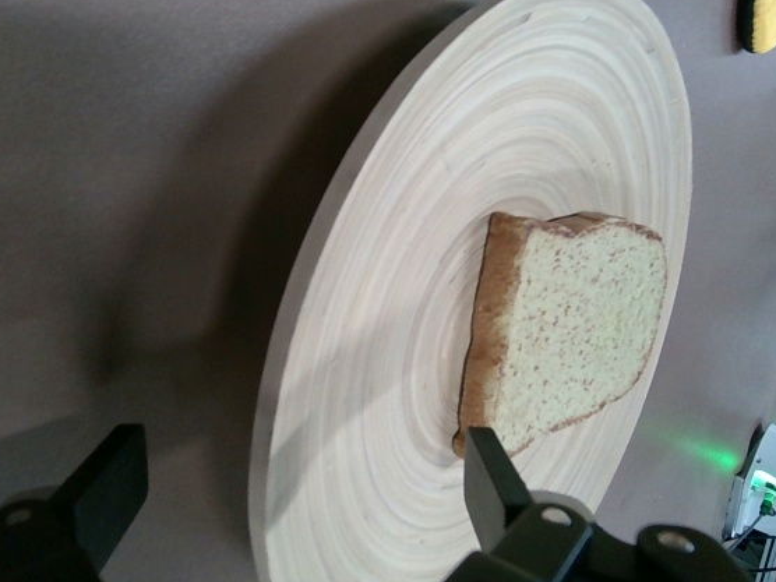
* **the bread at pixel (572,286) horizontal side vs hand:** right
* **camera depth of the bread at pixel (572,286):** 10.1 inches
